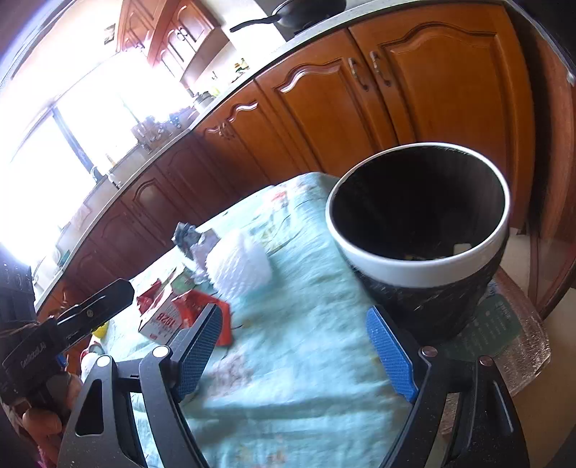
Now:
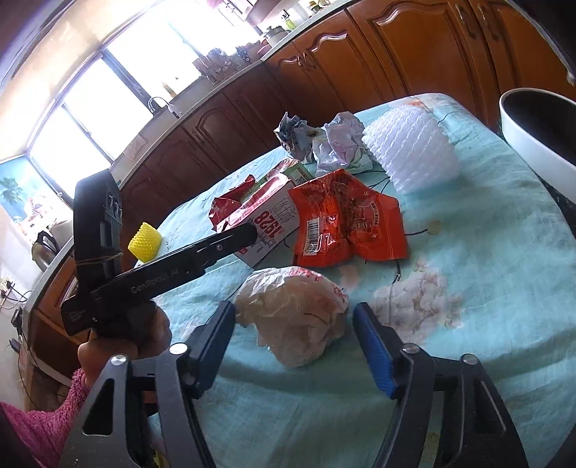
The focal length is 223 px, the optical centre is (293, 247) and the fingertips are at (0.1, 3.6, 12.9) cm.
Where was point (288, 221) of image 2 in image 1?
[177, 318]
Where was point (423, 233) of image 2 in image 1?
[241, 327]
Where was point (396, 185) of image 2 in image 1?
[225, 296]
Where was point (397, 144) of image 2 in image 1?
[218, 272]
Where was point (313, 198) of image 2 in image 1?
[182, 306]
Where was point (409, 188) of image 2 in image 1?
[234, 297]
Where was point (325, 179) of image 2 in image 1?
[183, 297]
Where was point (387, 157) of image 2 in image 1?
[215, 280]
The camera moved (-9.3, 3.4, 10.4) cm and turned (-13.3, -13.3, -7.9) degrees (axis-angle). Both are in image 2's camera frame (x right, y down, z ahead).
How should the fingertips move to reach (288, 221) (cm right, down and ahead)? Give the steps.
Same point in image 1: (177, 318)
Lens distortion: too large to triangulate
Estimated depth ≈ 20.2 cm
Right of the camera = (x - centre x) · depth / focal length = (288 - 293) · 20.2 / 223 = -0.5 cm
Down from the camera = (y - centre y) · depth / focal length = (221 - 247) · 20.2 / 223 = -2.4 cm
From the fingertips = (right, down, depth) - fingertips = (-0.5, -2.4, 20.2) - (0.1, 3.6, 12.9) = (-0.6, -6.0, 7.3) cm
Would the fingertips close on that exact spot? no
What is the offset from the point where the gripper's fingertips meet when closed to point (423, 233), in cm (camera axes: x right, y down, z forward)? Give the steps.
Same point in image 1: (241, 327)
Lens distortion: too large to triangulate
Estimated depth ≈ 12.6 cm
Right of the camera ≈ 8.4 cm
Down from the camera ≈ -0.9 cm
From the fingertips = (right, down, depth) - fingertips = (8.4, -0.9, 12.6) - (0.1, 3.6, 12.9) = (8.3, -4.5, -0.3) cm
Would the fingertips close on that exact spot? no
